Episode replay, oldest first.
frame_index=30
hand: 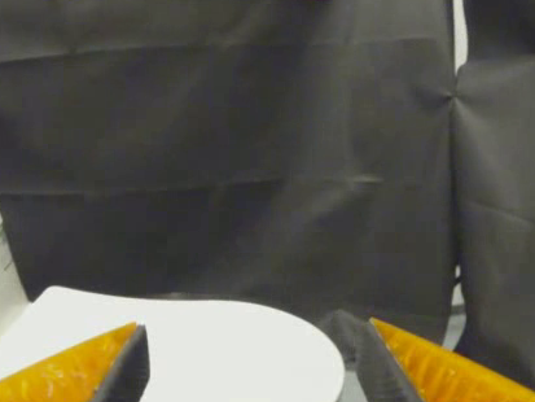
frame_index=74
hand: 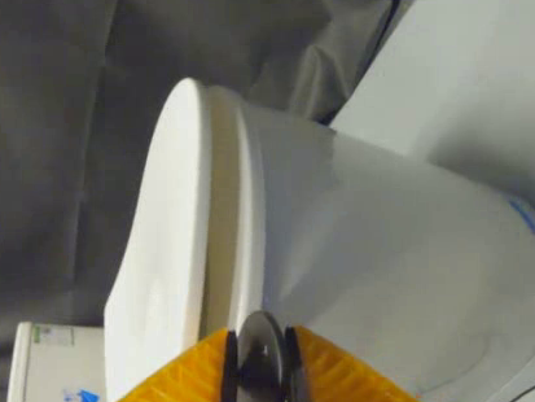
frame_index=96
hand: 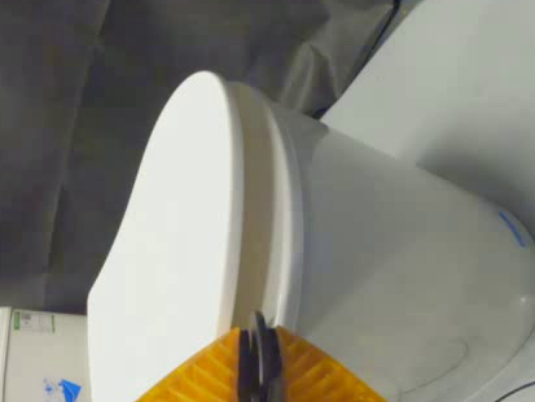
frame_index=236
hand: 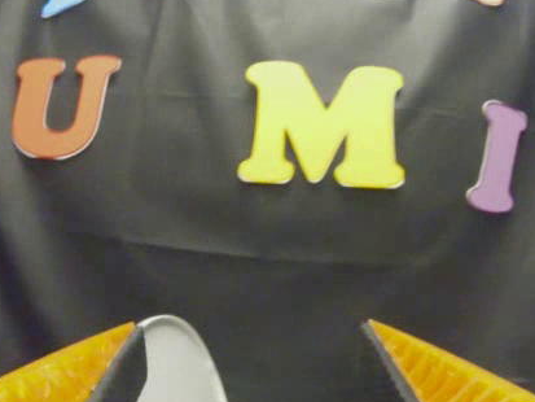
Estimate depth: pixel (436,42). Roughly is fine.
roughly 972mm
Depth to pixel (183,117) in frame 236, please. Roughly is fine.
roughly 1016mm
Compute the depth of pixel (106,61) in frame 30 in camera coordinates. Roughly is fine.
roughly 934mm
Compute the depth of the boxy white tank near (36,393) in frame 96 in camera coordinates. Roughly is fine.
roughly 426mm
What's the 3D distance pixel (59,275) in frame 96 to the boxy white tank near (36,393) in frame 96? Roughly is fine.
roughly 737mm
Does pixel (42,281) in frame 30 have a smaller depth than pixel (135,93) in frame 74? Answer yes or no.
no
